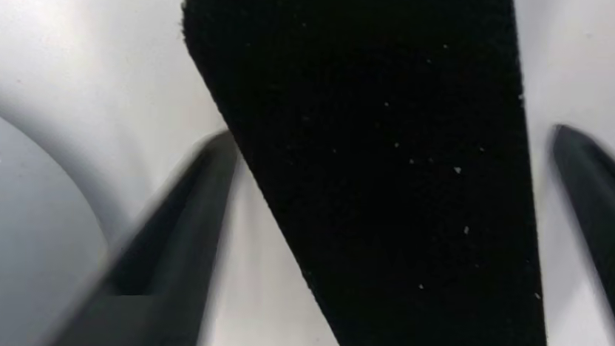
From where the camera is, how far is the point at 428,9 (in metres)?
0.09

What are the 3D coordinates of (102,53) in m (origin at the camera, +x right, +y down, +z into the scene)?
(-0.057, -0.034, 0.139)

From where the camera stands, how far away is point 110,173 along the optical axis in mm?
159

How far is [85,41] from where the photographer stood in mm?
137

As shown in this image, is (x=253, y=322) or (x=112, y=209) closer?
(x=112, y=209)

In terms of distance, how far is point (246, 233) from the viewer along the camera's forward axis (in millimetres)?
171

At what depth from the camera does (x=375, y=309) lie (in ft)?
0.46

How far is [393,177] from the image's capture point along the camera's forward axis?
0.12 m

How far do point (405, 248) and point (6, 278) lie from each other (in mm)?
92

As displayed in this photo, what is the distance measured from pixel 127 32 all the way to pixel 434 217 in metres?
0.10

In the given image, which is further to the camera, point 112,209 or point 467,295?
point 112,209

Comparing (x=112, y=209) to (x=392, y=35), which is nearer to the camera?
(x=392, y=35)

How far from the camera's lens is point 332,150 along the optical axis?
11.3 centimetres

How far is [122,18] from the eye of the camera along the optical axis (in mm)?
133

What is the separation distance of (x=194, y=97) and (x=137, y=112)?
0.063ft

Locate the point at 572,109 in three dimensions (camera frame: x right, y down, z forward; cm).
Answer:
(8.0, -1.9, 13.6)

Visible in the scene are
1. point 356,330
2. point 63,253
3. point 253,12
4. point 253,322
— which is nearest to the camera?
point 253,12

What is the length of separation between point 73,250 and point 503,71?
113 millimetres

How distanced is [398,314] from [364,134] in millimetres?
62

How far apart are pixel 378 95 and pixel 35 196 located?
88 mm

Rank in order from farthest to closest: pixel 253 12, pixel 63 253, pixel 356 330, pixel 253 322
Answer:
1. pixel 253 322
2. pixel 356 330
3. pixel 63 253
4. pixel 253 12

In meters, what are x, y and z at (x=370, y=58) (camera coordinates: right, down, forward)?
(0.014, -0.024, 0.100)

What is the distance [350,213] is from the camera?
123mm
